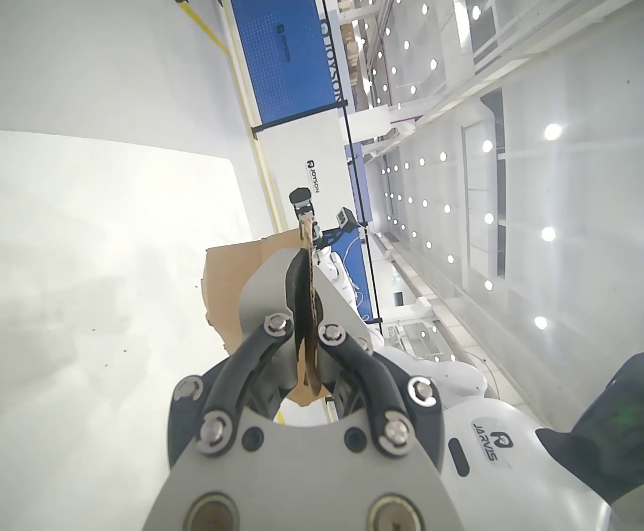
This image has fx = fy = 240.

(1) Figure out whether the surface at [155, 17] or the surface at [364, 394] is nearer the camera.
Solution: The surface at [364, 394]
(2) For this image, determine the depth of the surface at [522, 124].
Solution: About 3.51 m
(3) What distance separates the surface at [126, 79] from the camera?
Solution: About 1.10 m
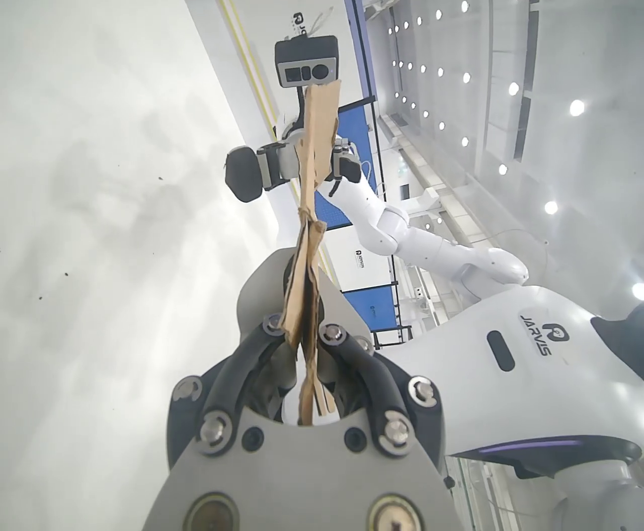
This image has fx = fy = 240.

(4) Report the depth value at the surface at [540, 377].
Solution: About 0.31 m
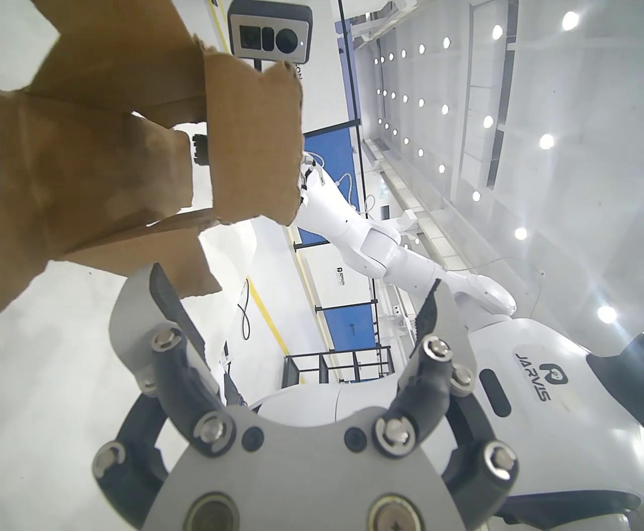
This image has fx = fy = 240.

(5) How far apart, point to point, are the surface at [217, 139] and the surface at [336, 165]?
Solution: About 3.03 m
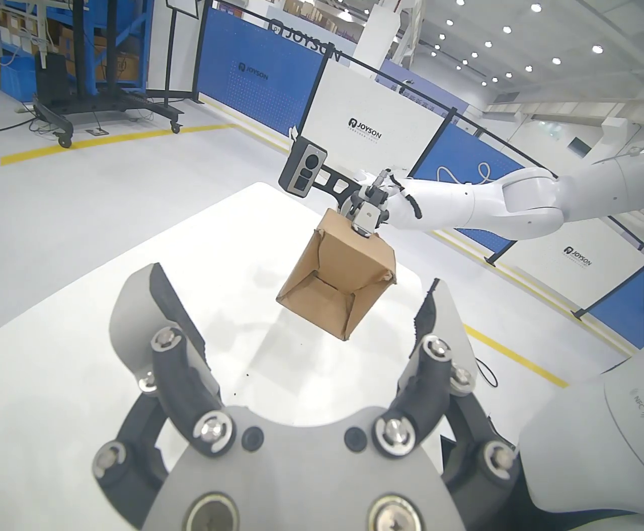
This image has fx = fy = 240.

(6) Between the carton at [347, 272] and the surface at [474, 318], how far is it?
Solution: About 2.14 m
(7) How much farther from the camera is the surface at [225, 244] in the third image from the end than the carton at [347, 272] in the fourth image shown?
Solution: 0.26 m
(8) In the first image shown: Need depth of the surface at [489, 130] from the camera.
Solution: About 4.13 m
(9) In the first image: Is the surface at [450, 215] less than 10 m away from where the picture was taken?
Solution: Yep
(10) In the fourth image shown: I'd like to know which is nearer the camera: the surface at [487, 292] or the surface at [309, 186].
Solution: The surface at [309, 186]
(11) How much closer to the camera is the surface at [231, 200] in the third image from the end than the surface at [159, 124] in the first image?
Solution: 0.80 m
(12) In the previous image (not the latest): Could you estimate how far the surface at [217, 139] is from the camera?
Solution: About 0.08 m
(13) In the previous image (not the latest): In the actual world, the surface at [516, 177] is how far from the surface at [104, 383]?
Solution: About 5.30 m
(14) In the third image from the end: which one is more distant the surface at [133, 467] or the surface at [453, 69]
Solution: The surface at [453, 69]
